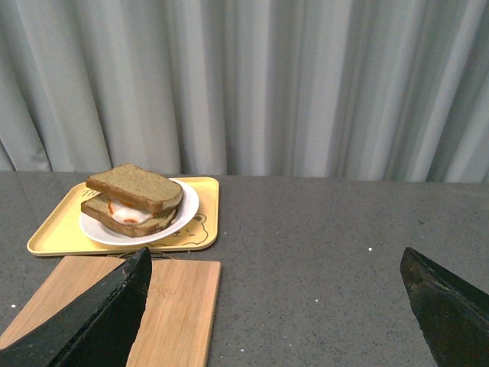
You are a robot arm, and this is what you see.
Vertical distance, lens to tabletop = 34 cm
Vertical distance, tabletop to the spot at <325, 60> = 25 cm
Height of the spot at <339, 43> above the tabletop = 29 cm
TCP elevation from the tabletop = 27 cm
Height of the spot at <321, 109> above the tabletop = 16 cm
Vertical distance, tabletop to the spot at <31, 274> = 0 cm
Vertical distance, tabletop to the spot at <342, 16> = 33 cm
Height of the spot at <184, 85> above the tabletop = 20 cm
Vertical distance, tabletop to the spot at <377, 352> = 0 cm
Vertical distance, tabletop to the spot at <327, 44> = 28 cm
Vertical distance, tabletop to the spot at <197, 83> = 21 cm
